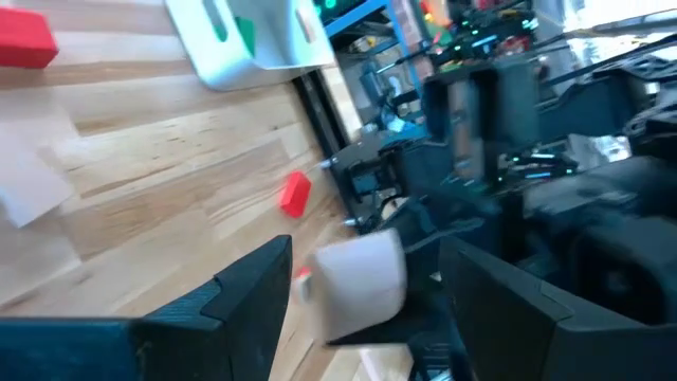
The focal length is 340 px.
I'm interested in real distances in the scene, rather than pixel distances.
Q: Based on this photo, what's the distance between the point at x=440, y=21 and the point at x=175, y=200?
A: About 188 cm
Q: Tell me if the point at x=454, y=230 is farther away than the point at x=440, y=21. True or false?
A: False
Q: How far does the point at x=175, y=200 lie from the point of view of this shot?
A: About 33 cm
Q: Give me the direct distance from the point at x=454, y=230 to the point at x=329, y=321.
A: About 6 cm
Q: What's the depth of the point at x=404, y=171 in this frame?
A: About 52 cm
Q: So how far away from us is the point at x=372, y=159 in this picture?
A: About 57 cm
